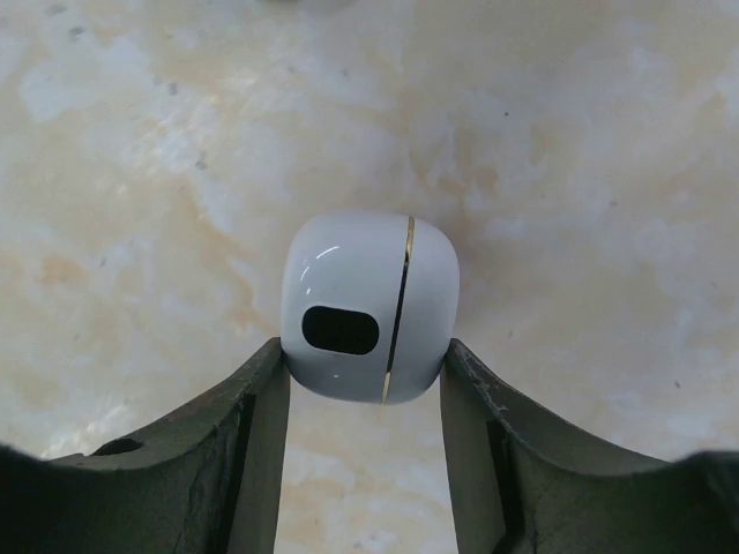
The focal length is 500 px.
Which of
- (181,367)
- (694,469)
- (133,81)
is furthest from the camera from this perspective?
(181,367)

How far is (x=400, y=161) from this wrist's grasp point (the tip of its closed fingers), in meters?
0.058

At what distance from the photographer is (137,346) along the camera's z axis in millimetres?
175

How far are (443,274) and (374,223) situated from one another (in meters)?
0.020

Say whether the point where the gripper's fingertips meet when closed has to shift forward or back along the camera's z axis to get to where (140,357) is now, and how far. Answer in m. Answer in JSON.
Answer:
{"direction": "forward", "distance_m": 0.027}

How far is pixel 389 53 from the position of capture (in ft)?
0.460

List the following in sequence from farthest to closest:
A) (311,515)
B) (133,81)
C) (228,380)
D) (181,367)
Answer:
(311,515) → (181,367) → (133,81) → (228,380)

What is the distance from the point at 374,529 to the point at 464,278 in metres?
0.118

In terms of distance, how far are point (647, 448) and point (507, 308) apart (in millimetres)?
89

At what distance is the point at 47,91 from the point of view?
5.64 inches

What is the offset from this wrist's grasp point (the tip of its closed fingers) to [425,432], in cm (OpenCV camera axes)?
(2.2, 3.8, 4.1)

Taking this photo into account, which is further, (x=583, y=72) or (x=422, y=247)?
(x=583, y=72)

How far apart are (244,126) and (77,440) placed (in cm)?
13.6

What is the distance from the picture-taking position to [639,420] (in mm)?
190

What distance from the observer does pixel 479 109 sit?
0.146 m

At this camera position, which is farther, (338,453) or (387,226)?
(338,453)

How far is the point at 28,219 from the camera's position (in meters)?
0.157

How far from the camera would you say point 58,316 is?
0.558 feet

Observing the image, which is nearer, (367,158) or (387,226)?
(387,226)

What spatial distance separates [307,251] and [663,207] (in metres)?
0.118

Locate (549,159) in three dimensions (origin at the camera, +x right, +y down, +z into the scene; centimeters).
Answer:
(5.5, -3.6, 15.2)

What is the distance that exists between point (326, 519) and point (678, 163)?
18.7cm

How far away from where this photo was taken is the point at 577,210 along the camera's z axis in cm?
15.8

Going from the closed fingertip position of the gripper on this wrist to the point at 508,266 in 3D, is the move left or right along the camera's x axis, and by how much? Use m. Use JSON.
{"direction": "right", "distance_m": 0.047}

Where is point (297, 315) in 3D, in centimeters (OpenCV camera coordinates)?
(-1.7, 0.9, 12.1)

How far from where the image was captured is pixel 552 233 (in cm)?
16.1

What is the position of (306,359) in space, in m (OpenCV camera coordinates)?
(-0.016, 0.021, 0.125)
